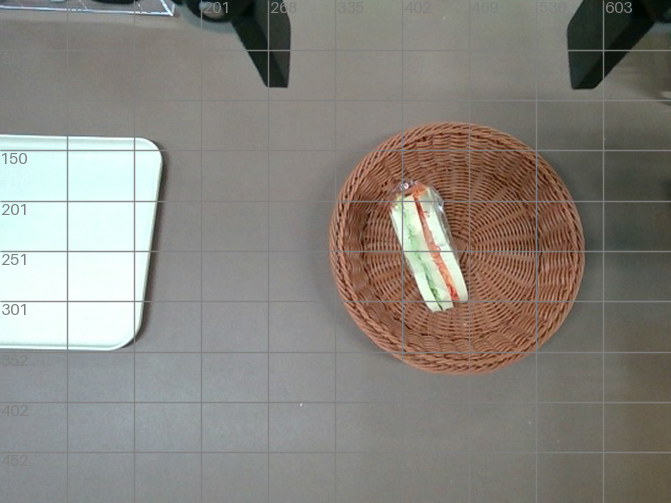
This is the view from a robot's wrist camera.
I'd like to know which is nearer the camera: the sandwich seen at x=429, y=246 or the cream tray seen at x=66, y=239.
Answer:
sandwich
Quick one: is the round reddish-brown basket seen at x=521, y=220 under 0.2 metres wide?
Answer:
Nope.
